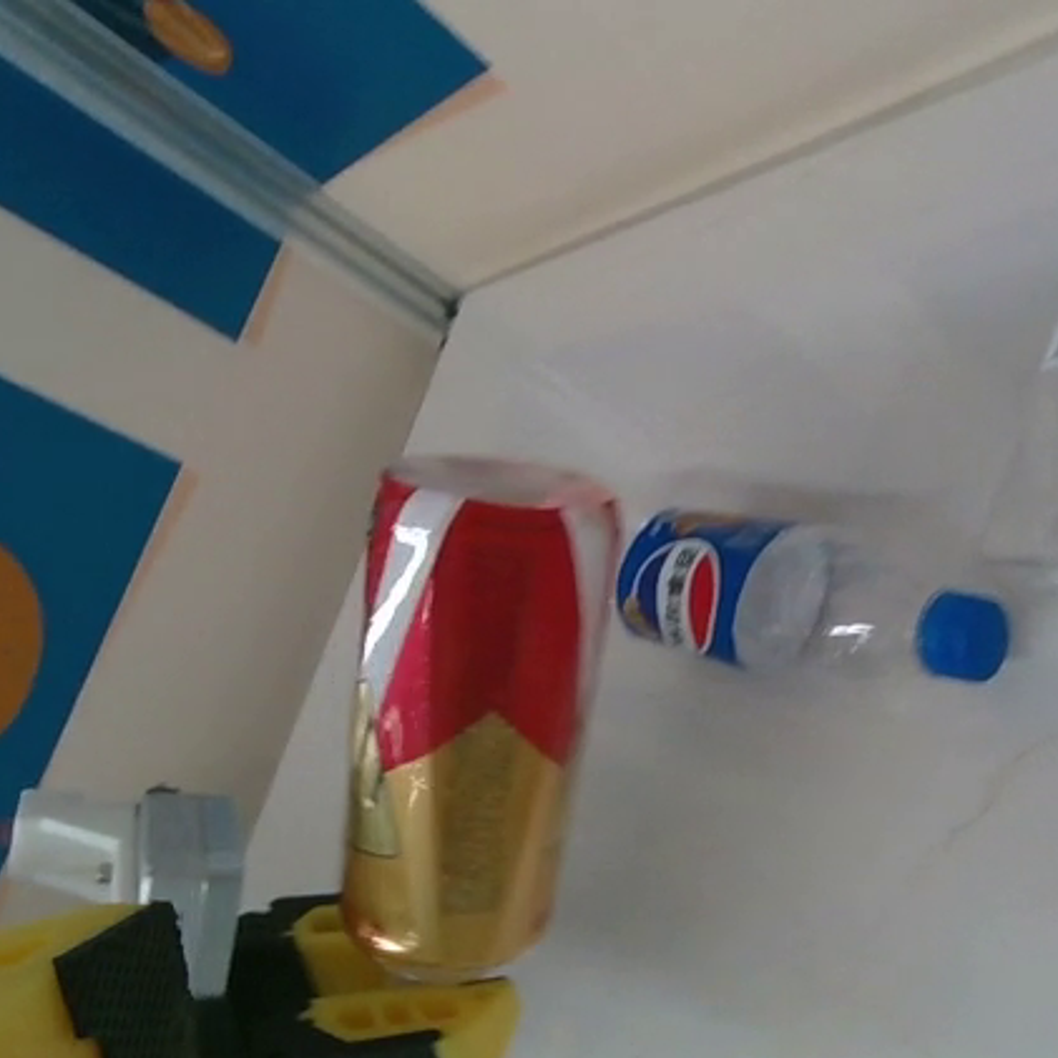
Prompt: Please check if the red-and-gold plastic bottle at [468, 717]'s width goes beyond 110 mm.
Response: no

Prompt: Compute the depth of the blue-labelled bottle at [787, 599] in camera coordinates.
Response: approx. 374 mm

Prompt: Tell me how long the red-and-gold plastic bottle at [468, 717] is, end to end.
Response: approx. 145 mm

